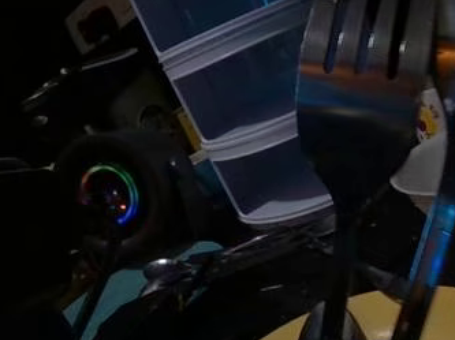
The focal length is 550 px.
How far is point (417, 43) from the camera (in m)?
0.112
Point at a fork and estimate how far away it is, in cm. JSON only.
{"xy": [369, 41], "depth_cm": 11.4}
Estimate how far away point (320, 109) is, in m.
0.121
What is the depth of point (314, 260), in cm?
49.2
